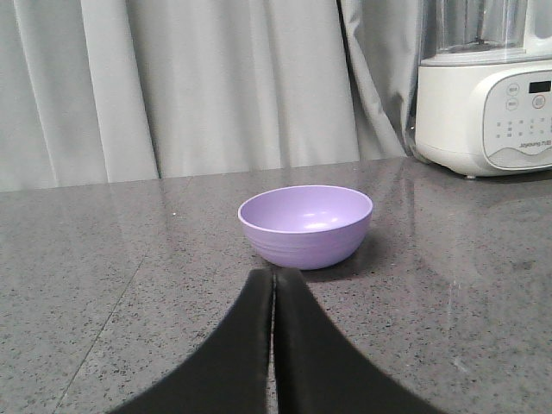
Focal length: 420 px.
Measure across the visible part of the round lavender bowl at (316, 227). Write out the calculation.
Actual size ≈ 11.5 cm
Endpoints: (242, 227), (367, 227)
Size in pixels = 367 - 242 = 125 px
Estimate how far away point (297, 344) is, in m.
0.079
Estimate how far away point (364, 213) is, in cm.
42.2
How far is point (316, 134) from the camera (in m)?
0.794
